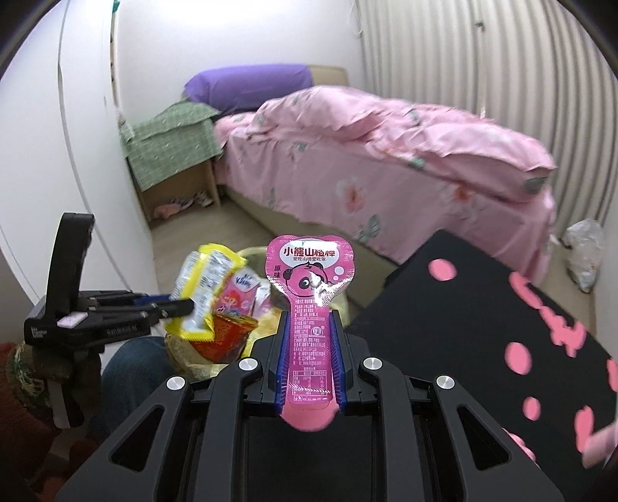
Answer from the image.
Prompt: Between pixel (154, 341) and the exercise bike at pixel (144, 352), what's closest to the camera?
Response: Can't see any exercise bike

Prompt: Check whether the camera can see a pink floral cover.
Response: Yes

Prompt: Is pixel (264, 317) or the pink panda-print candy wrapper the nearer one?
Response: pink panda-print candy wrapper

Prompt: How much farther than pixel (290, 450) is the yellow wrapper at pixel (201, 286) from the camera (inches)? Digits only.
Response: 3.9

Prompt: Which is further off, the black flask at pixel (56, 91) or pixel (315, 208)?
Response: No black flask visible

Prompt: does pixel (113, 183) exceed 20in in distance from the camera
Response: Yes

